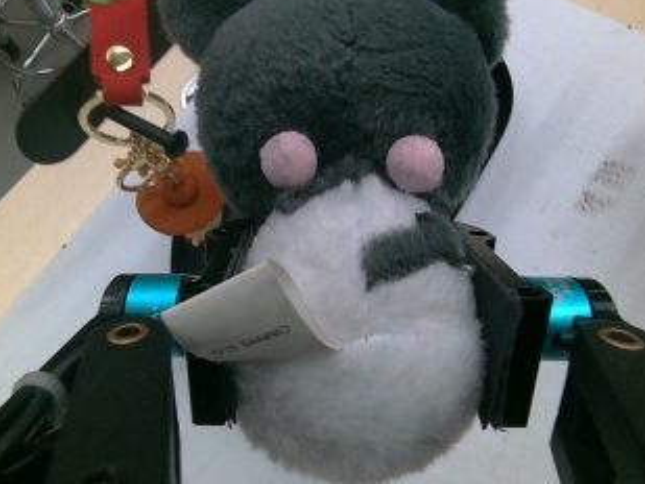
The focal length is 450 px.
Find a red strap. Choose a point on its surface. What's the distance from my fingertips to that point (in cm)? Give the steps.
Where the fingertips would meet: pixel (339, 263), depth ≈ 11.4 cm
Red strap: pixel (126, 38), depth ≈ 13.5 cm
Ahead = object depth − fingertip depth = 13.5 − 11.4 = 2.1 cm
Right of the fingertips ≈ -6.2 cm
Down from the fingertips ≈ -6.6 cm
Distance = √(ahead² + right² + down²) = √(2.1² + (-6.2)² + (-6.6)²) = 9.3 cm
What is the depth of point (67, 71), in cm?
13.6
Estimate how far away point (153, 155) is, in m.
0.17
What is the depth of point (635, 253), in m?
0.30
